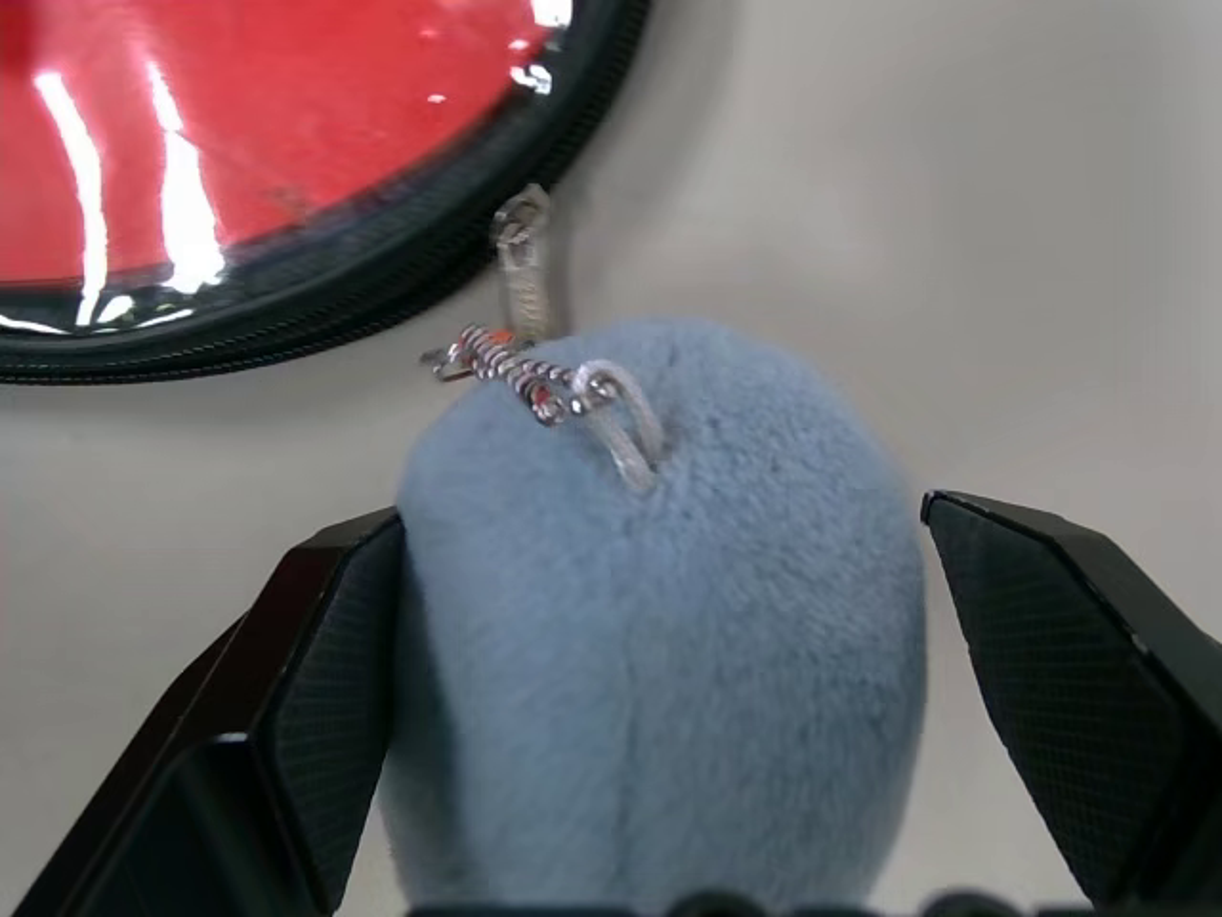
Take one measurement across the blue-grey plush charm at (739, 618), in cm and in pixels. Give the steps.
Physical size ≈ 6.0 cm
Edges: (401, 610), (925, 623)
Size in pixels = √((925 - 401)² + (623 - 610)²) = 524 px
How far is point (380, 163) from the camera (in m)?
0.12
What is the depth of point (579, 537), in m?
0.08
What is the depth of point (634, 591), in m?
0.07
